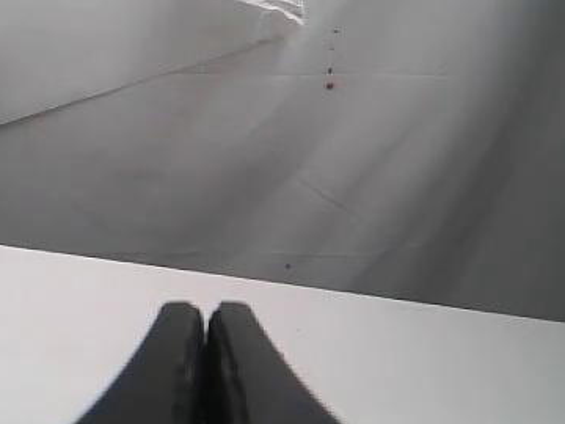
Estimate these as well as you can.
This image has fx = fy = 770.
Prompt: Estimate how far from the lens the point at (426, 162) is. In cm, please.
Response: 98.0 cm

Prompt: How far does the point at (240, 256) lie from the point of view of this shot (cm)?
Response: 101.7 cm

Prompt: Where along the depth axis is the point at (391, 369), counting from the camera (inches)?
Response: 24.0 in

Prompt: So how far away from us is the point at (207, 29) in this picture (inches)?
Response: 35.5 in

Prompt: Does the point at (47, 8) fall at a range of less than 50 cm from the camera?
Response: no

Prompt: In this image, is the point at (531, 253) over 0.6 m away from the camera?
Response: yes

